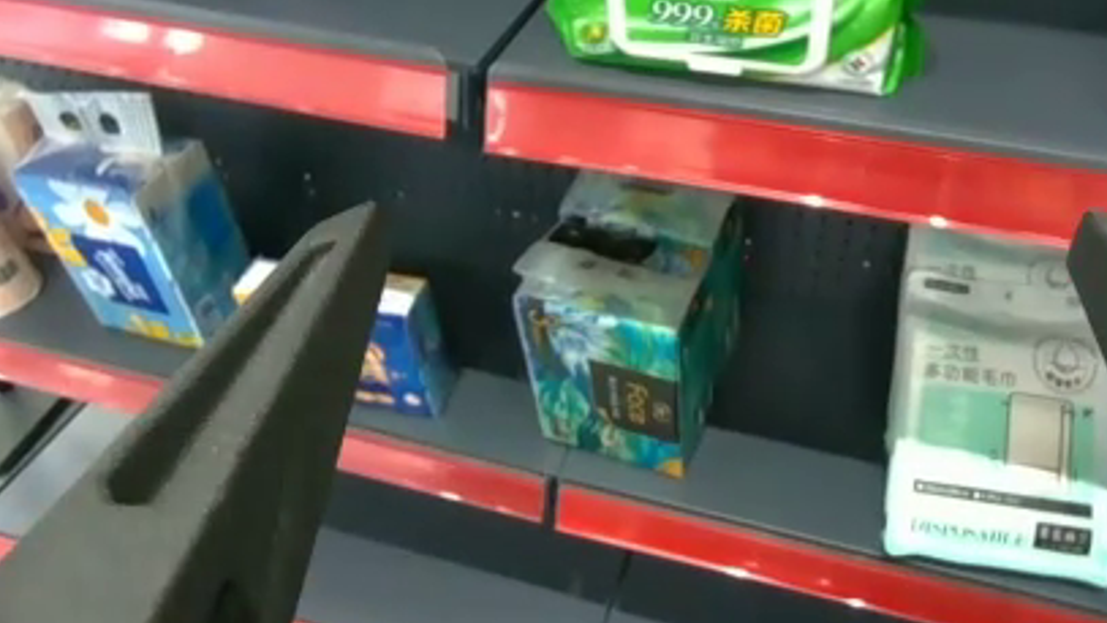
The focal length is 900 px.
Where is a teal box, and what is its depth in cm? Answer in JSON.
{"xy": [134, 210], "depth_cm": 71.8}
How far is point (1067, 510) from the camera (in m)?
0.690
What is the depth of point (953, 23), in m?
0.537
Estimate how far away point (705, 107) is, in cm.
46.6
